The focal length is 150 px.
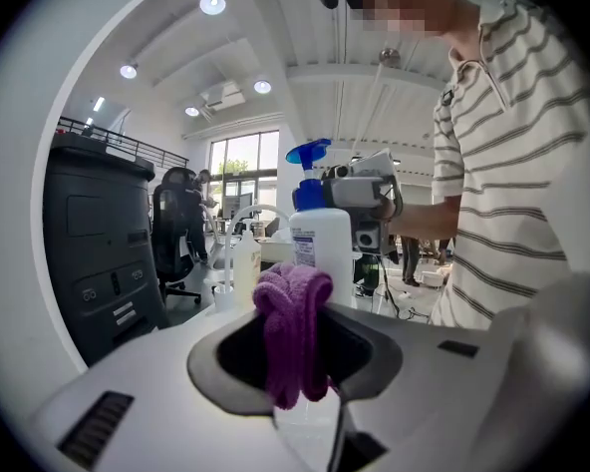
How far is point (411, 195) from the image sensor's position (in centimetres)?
382.0

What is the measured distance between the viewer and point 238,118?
13.081ft

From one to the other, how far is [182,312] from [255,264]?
112.4 centimetres

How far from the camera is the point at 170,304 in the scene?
42.92 inches

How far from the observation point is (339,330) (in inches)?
2.71

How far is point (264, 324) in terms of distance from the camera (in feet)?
0.257

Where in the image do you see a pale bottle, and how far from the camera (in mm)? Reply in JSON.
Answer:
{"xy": [245, 265], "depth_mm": 489}

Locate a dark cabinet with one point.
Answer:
(96, 255)

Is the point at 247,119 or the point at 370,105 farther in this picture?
the point at 247,119

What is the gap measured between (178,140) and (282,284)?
6740mm

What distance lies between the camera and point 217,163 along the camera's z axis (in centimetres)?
505.7

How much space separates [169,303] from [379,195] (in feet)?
5.663

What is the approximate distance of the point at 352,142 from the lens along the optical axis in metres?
2.866

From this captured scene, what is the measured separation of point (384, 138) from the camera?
2.549 meters

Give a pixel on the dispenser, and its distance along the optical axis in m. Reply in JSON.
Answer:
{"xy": [322, 244], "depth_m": 0.112}

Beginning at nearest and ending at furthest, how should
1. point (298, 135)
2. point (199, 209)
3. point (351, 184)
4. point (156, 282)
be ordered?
1. point (351, 184)
2. point (156, 282)
3. point (199, 209)
4. point (298, 135)

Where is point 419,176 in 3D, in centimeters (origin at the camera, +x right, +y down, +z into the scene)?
(376.2, -176.0, 366.4)

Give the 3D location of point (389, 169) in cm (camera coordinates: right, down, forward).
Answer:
(12.4, -8.6, 17.1)

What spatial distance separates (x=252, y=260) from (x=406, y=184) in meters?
4.982

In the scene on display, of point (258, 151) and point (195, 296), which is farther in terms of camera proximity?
point (258, 151)

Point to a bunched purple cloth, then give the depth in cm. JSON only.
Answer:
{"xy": [294, 325], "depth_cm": 7.5}
